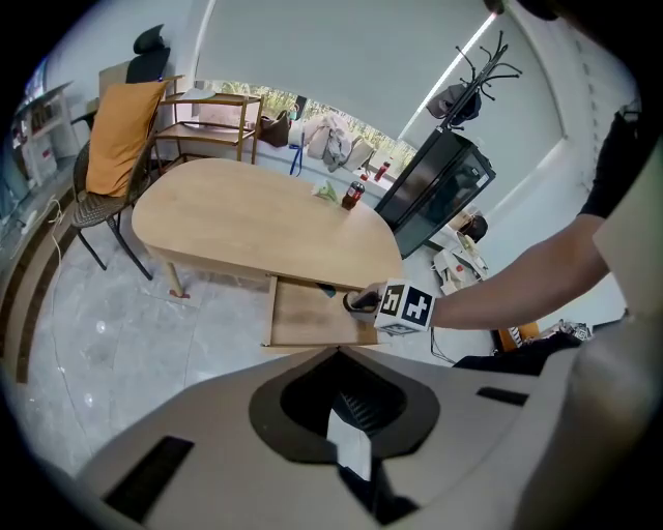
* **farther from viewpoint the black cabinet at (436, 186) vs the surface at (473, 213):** The surface at (473, 213)
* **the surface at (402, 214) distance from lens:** 109.2cm
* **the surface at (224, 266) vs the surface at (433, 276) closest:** The surface at (224, 266)
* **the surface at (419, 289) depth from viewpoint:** 22.8cm
